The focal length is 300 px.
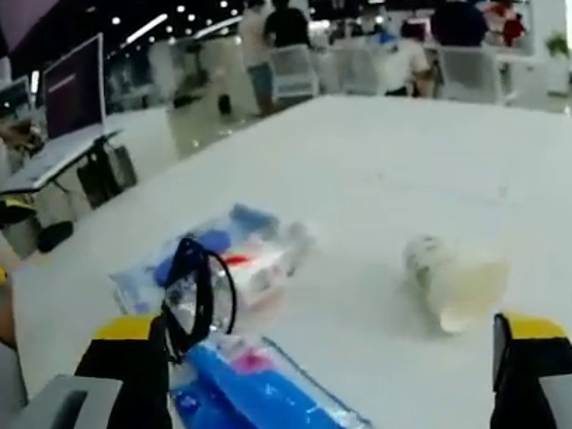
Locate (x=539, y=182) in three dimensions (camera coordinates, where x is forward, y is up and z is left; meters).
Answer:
(0.330, 0.040, -0.381)

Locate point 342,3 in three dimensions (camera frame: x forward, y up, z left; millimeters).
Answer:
(2658, 2337, -563)

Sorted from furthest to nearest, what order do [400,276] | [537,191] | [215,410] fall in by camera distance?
[537,191]
[400,276]
[215,410]

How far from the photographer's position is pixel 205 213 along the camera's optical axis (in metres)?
0.461

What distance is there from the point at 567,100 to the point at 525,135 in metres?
2.836

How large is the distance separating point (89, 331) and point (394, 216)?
405mm

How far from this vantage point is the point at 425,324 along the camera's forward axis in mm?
218

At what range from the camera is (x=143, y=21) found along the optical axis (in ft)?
13.610

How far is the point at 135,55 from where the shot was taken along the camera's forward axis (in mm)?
4285

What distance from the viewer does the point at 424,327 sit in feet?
0.708

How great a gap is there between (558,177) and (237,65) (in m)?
5.371

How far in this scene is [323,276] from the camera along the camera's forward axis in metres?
0.297

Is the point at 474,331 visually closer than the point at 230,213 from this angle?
Yes

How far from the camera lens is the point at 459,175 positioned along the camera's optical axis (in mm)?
403

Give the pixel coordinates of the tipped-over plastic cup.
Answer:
(453, 281)

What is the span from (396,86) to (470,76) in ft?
2.632

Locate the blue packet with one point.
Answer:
(265, 421)

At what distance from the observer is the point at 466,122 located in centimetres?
60.1

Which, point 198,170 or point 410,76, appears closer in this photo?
point 198,170
